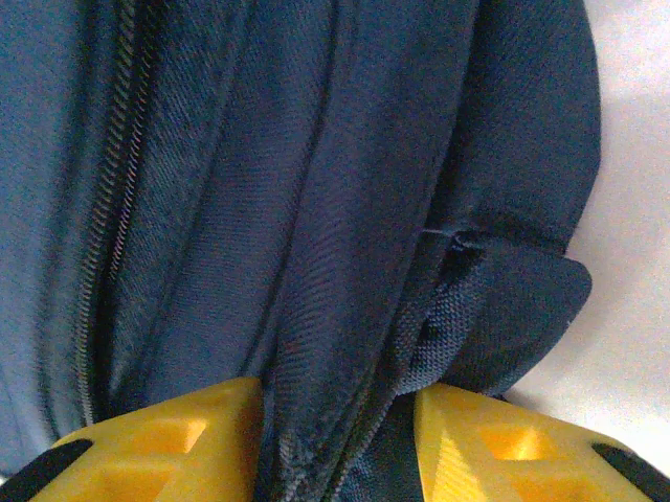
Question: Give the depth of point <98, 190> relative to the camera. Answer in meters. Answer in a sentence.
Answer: It's roughly 0.078 meters from the lens.

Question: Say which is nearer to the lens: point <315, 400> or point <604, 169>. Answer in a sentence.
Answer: Point <315, 400> is the nearer one.

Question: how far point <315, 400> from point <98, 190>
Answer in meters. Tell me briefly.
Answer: Close to 0.056 meters.

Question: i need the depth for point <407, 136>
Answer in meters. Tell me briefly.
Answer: Approximately 0.062 meters.

